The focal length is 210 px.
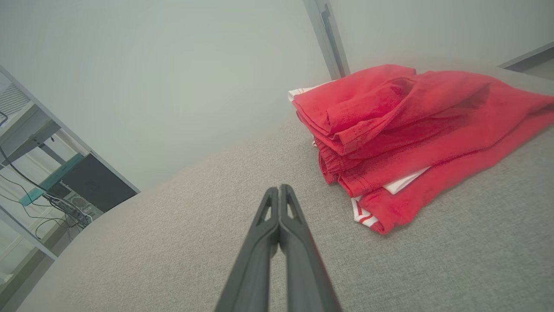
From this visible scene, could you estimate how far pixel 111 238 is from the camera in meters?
0.464

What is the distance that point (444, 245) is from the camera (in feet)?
0.529

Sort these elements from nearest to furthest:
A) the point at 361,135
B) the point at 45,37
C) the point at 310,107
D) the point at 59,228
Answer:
the point at 361,135 < the point at 310,107 < the point at 45,37 < the point at 59,228

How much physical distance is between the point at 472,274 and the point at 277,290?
0.488ft

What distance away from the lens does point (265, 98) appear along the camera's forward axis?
0.751 metres

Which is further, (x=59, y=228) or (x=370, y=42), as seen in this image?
(x=59, y=228)

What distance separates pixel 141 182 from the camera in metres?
0.948

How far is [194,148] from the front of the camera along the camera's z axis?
856 millimetres

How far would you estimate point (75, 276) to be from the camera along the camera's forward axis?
42.4 cm

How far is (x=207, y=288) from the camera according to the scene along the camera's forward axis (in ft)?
0.760

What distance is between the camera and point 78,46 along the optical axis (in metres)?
0.612

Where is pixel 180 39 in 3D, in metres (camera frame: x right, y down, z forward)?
(-0.293, -0.410, 0.639)

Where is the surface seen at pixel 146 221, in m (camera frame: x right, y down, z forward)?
(-0.262, 0.096, 0.425)

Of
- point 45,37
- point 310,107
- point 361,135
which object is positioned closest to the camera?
point 361,135

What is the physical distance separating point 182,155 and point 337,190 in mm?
788

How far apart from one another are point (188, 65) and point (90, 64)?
305 millimetres

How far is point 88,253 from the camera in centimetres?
47.5

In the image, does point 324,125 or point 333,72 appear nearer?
point 324,125

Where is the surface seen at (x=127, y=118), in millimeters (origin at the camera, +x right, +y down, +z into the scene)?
(-547, -201, 771)

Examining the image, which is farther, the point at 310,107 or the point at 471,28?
the point at 471,28

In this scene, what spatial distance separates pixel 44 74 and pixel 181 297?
88.2cm

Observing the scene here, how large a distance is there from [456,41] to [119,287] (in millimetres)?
1066

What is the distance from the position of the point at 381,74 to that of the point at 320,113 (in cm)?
8.9
